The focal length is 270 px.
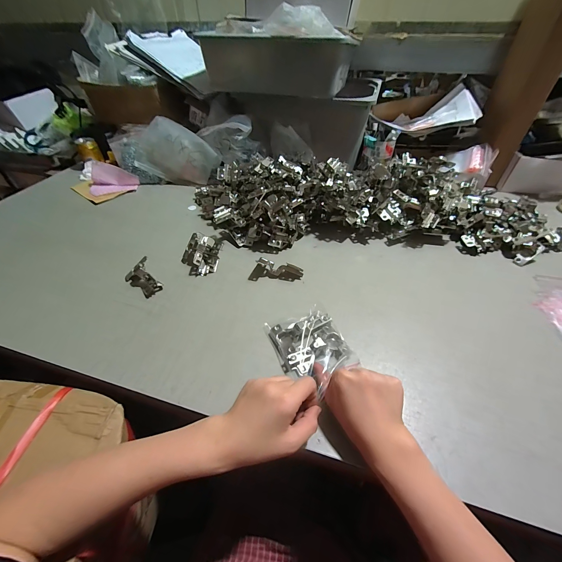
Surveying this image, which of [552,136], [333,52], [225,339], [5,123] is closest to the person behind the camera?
[225,339]

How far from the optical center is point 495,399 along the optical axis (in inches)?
15.07

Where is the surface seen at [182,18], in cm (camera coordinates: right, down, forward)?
(-33.0, -88.3, 91.0)

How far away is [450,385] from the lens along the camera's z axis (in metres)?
0.400

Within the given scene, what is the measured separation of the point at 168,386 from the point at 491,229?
28.67 inches

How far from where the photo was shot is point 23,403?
38.6 cm

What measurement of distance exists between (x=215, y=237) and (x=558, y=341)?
686mm

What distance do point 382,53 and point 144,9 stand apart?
80.4 centimetres

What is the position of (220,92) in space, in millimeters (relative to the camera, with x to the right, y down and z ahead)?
(-169, -531, 760)

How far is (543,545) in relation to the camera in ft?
1.911

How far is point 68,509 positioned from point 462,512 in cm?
38.7

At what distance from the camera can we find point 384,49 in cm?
80.2

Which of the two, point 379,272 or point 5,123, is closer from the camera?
point 379,272

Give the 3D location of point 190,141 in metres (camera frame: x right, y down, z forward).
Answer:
(-0.263, -0.406, 0.786)

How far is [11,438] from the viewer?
1.173 feet

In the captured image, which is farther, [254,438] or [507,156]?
[507,156]

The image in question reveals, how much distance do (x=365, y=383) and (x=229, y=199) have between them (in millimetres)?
505

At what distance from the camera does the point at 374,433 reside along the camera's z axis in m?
0.306

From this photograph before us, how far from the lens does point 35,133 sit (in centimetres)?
106.2

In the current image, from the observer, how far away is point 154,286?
0.525 m

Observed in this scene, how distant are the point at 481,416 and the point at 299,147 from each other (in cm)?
78.3

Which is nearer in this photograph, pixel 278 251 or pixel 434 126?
pixel 278 251

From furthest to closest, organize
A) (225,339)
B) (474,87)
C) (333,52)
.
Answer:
(474,87) > (333,52) > (225,339)
